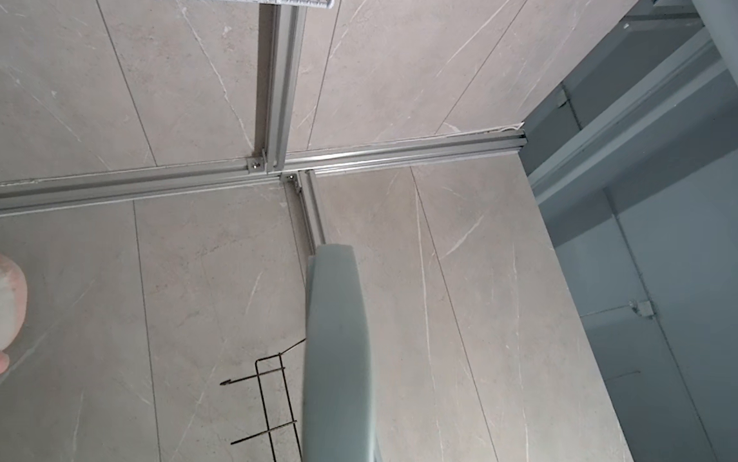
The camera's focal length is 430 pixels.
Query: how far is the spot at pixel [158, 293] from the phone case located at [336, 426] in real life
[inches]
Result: 26.6 inches
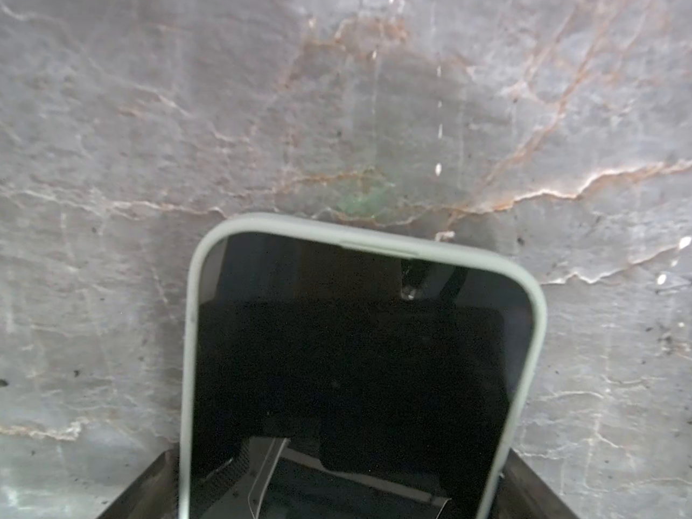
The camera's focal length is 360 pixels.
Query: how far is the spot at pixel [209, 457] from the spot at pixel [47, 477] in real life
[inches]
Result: 1.9 inches
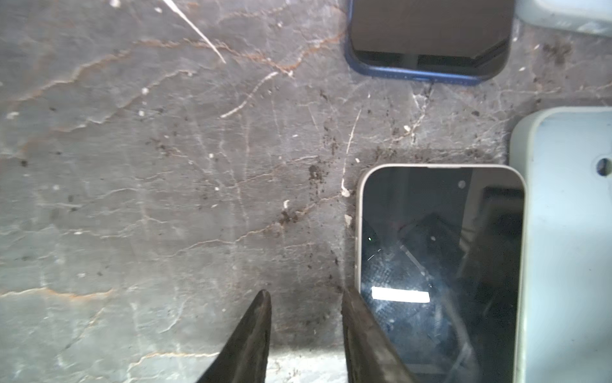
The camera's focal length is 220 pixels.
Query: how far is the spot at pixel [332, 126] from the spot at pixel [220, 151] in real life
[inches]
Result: 2.1 inches
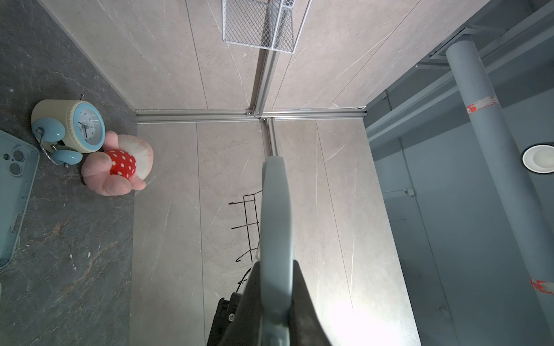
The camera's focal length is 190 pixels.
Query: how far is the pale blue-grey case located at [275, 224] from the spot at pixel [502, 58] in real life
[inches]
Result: 97.1 inches
